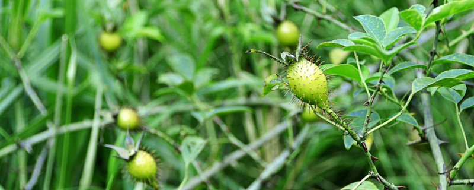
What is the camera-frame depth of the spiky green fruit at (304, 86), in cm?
52.1
